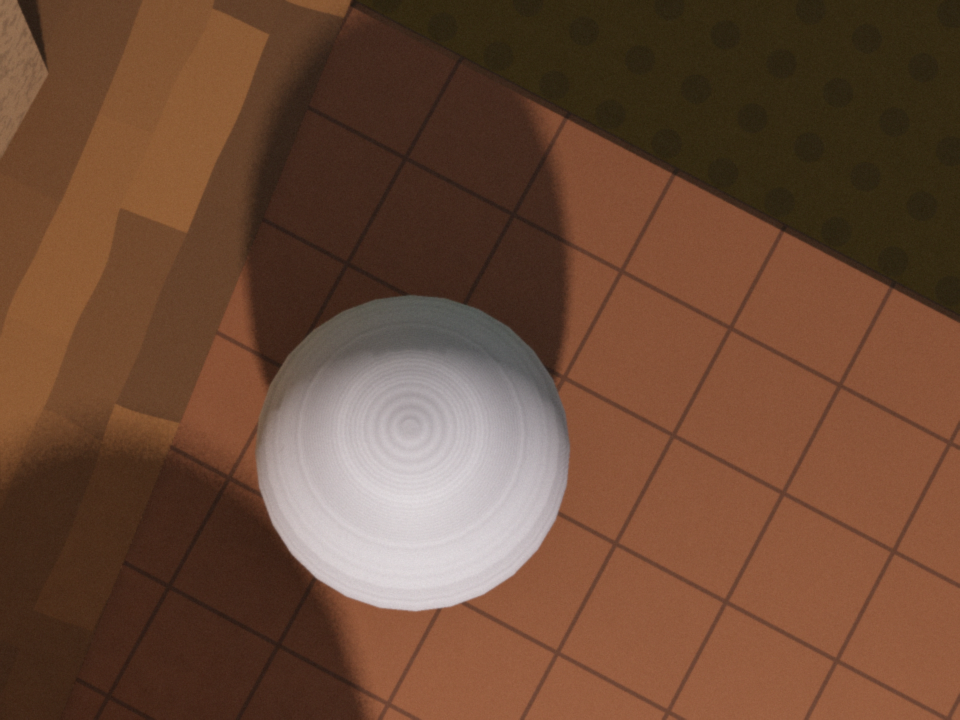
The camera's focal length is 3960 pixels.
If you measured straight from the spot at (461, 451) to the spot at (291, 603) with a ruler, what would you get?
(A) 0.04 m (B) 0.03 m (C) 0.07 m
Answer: C
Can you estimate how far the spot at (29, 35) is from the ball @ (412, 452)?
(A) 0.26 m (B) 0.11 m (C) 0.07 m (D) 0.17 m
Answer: B
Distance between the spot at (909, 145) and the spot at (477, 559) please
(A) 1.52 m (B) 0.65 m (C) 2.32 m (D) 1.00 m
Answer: D
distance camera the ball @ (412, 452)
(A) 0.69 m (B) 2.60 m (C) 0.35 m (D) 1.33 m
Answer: A
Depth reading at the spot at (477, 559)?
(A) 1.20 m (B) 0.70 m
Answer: B
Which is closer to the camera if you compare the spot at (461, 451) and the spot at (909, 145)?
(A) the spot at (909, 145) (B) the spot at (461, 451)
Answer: B
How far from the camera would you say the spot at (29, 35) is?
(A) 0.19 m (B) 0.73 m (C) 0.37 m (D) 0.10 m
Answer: B
